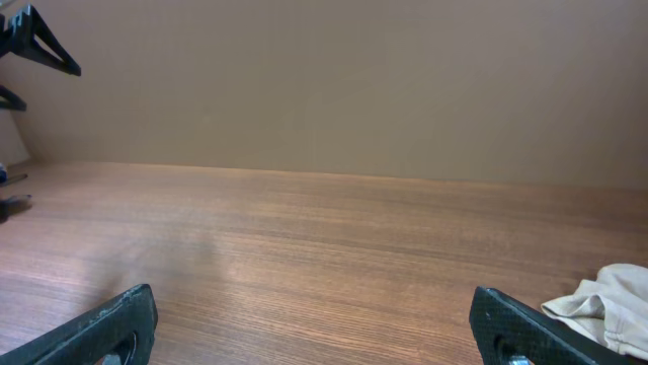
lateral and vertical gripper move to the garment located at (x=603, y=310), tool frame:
Right 24.8 cm / down 15.1 cm.
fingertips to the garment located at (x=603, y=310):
32.4 cm.
